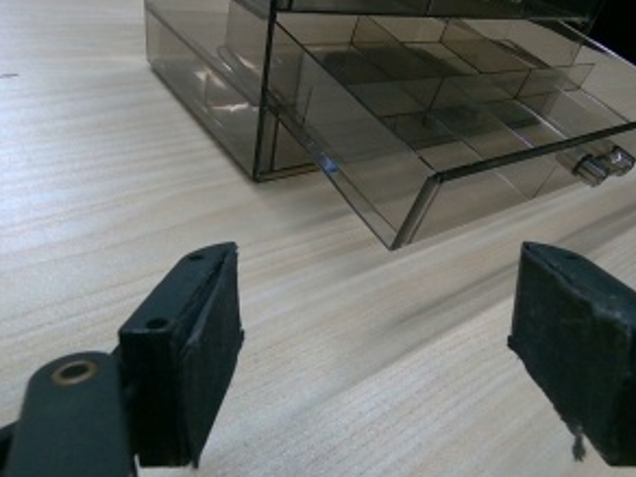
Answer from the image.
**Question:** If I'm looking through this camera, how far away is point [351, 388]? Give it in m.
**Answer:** 0.159 meters

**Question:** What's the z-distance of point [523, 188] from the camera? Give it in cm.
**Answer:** 20.5 centimeters

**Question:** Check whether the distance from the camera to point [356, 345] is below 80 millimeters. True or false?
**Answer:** False

